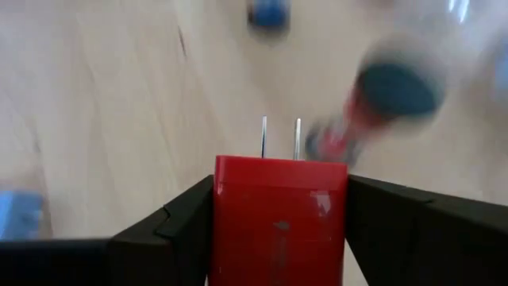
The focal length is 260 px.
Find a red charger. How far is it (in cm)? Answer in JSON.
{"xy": [279, 197], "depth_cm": 8.2}
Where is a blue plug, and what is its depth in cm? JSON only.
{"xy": [20, 202], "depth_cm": 17.2}
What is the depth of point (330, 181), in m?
0.085
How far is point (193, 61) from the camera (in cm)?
24.9
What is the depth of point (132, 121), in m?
0.222
